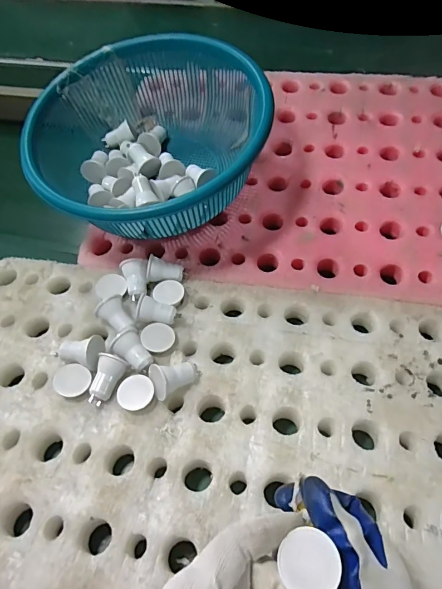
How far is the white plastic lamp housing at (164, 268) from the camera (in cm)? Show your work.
Edges: (146, 269), (183, 269)
True size ≈ 4.3 cm
Size in pixels = 183 - 146 = 37 px
Focal length ≈ 400 px
Distance = focal length · true size / size in pixels = 400 · 4.3 / 37 = 46.5 cm
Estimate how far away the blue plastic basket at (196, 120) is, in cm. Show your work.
Edges: (20, 133), (270, 133)
True size ≈ 31.1 cm
Size in pixels = 270 - 20 = 250 px
Distance = focal length · true size / size in pixels = 400 · 31.1 / 250 = 49.8 cm
